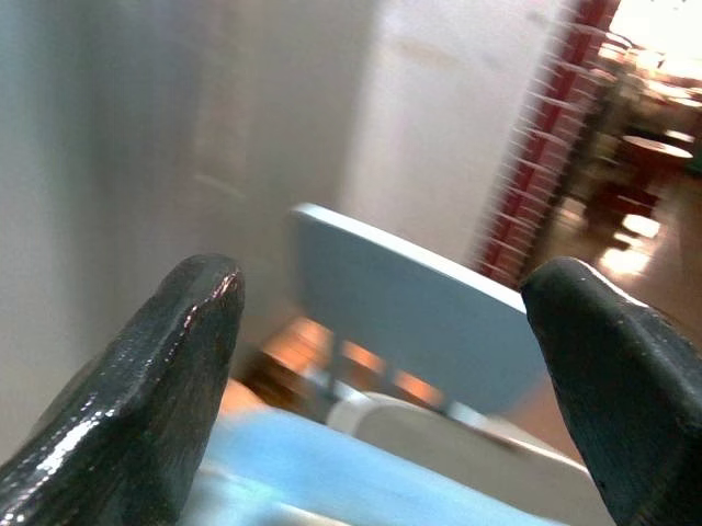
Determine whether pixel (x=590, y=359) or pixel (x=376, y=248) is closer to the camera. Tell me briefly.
The nearer to the camera, of pixel (x=590, y=359) and pixel (x=376, y=248), is pixel (x=590, y=359).

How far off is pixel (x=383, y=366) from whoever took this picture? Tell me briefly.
The range from the camera to pixel (x=383, y=366) is 63.8 cm.

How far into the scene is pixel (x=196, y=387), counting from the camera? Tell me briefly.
The camera is separated from pixel (x=196, y=387) by 7.3 cm.

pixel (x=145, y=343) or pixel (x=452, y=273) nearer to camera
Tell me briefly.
Comparing pixel (x=145, y=343) and pixel (x=452, y=273), the smaller distance from the camera belongs to pixel (x=145, y=343).

